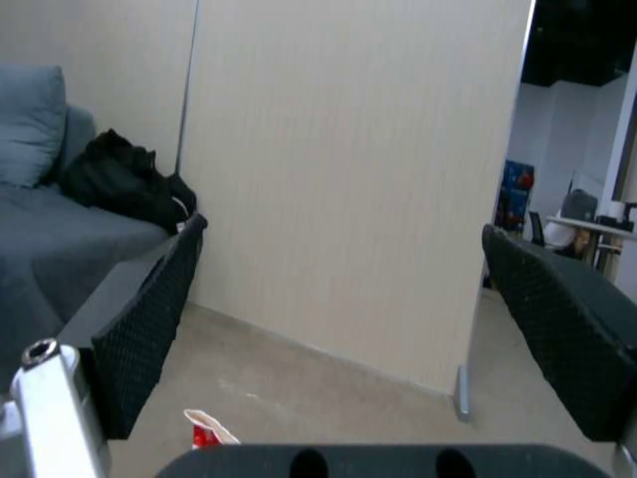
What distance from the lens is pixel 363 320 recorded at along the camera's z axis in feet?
4.338

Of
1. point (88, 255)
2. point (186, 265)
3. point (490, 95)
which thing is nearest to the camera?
point (186, 265)

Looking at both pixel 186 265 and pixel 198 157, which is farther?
pixel 198 157

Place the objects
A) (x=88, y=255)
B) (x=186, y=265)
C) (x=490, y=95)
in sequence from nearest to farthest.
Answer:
(x=186, y=265) < (x=88, y=255) < (x=490, y=95)

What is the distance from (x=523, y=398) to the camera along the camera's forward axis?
1435mm

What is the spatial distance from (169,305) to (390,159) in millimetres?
1237

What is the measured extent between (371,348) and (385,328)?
0.084m

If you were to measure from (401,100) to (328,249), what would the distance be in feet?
1.687

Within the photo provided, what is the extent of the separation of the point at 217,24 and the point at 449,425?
1.442 m

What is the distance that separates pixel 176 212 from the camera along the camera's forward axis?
4.106 feet

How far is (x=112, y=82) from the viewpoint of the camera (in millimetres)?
1403

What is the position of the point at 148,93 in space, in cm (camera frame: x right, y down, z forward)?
(-73.3, -48.0, 138.3)

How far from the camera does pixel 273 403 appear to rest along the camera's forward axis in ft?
3.193

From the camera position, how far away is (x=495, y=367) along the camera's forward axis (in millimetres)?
1682

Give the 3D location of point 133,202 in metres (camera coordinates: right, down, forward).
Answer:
(-0.669, -0.109, 1.163)

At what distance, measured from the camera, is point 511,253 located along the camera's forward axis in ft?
0.347

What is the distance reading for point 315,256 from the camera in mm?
1334

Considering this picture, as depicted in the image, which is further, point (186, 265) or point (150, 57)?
point (150, 57)

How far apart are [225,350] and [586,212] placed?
3.076 m

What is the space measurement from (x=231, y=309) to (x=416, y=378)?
79.9 centimetres

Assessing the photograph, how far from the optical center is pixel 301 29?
1266mm

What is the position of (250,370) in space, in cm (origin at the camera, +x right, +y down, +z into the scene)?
(-23.5, 32.5, 110.3)

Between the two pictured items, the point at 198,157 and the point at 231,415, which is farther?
the point at 198,157
